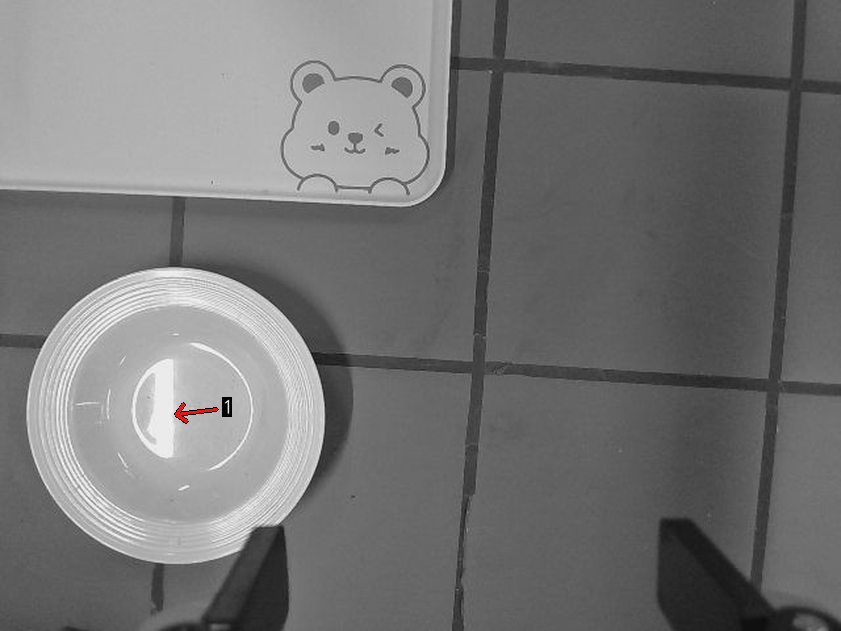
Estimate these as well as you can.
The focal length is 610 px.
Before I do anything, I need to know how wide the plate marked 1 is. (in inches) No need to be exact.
9 inches.
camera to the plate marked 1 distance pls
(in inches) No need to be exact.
19 inches.
